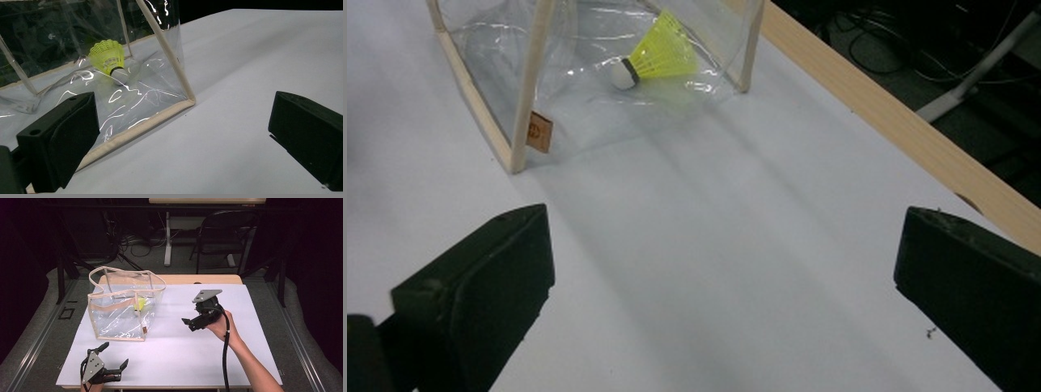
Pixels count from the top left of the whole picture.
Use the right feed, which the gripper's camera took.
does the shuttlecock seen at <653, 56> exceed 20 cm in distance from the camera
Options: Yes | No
Yes
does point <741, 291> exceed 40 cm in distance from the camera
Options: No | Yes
No
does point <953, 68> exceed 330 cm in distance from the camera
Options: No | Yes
No
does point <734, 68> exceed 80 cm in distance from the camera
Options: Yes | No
No
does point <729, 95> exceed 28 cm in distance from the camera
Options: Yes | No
Yes
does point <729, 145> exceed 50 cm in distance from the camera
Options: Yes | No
No
